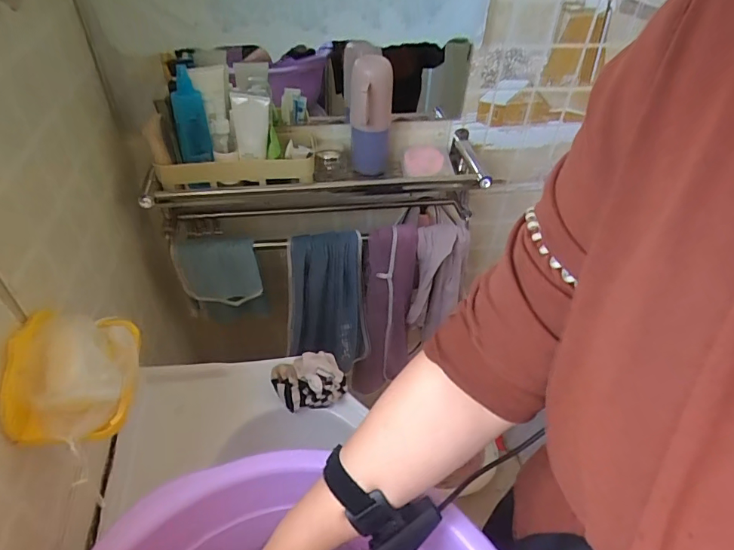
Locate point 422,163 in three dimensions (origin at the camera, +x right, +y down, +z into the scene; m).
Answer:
(0.098, -0.195, 0.814)

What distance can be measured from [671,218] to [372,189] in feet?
1.942

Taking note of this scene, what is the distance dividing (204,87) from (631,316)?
0.673 metres

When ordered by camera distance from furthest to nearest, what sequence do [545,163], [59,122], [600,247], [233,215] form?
1. [545,163]
2. [233,215]
3. [59,122]
4. [600,247]

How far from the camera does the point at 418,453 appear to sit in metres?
0.372

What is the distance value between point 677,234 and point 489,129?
2.314 feet

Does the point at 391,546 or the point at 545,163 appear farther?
the point at 545,163

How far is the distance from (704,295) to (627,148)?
0.260 feet

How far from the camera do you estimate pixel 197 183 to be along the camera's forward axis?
75.3 cm

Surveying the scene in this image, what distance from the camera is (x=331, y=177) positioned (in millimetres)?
828

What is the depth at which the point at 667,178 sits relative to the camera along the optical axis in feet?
0.721

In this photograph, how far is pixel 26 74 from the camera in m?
0.484

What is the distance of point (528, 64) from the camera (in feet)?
2.674

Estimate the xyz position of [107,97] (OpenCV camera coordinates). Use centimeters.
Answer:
(-40.6, -27.8, 72.9)

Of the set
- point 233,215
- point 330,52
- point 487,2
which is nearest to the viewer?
point 487,2

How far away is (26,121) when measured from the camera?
0.485 meters

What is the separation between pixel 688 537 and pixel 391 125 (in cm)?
71.7

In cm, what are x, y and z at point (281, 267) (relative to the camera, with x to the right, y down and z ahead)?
(-16.3, -1.5, 88.9)

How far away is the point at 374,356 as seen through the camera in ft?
3.481

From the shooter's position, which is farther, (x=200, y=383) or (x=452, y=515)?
(x=200, y=383)

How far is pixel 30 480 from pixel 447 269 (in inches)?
27.57

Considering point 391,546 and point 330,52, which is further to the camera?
point 330,52

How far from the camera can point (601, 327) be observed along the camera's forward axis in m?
0.264
